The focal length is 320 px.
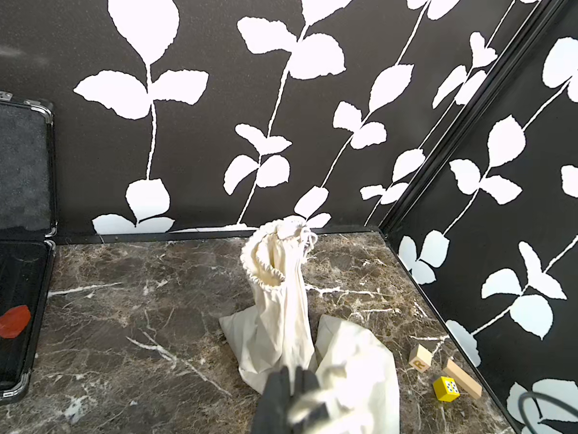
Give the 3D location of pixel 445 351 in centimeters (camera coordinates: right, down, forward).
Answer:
(33.7, 27.0, 71.0)

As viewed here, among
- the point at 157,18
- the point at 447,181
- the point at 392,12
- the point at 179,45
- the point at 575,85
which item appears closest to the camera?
the point at 157,18

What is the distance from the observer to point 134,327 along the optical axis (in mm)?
497

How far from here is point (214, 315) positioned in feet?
1.845

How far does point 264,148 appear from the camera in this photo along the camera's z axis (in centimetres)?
62.0

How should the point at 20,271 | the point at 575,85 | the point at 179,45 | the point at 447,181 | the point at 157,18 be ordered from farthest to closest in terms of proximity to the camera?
the point at 447,181 > the point at 575,85 > the point at 20,271 > the point at 179,45 > the point at 157,18

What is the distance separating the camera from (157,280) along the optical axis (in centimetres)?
56.6

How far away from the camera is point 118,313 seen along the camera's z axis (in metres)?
0.503

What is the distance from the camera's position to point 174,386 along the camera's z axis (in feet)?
1.530

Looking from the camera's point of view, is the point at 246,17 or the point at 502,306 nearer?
the point at 246,17

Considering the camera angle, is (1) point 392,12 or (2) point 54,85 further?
(1) point 392,12

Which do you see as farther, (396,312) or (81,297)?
(396,312)

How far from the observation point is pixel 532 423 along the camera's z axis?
2.258ft

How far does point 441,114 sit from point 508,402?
617 millimetres

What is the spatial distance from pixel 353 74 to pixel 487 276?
53.5 centimetres

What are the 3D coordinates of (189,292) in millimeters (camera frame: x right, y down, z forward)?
(-173, 121, 572)

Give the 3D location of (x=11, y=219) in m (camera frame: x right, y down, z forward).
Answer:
(-0.396, 0.003, 0.469)

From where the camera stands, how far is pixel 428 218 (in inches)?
34.76

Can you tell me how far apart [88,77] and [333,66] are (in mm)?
371

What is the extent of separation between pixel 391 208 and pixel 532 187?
13.75 inches

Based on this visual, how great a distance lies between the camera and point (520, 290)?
27.42 inches

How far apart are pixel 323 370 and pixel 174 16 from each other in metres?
0.481

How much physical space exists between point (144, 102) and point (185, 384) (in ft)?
1.259
